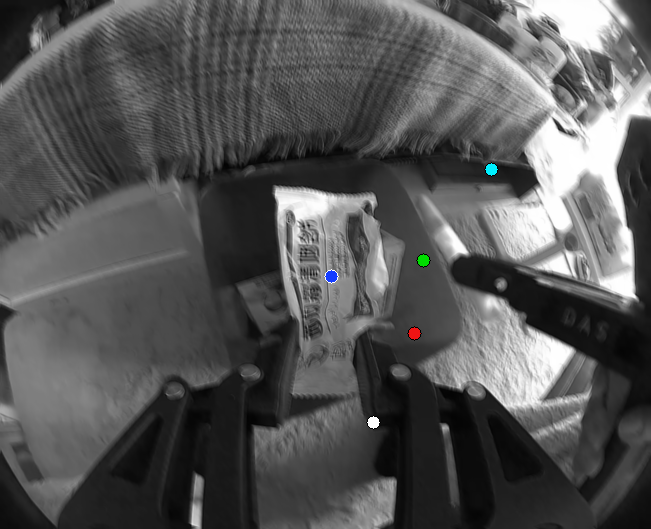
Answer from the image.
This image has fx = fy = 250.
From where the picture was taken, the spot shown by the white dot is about 7 cm away.
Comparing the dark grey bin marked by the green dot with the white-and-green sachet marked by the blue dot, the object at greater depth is the dark grey bin.
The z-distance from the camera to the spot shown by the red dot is 24 cm.
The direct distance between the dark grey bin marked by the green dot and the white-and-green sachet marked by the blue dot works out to 14 cm.
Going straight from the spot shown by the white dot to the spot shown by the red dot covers 19 cm.
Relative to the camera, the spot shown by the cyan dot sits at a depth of 54 cm.
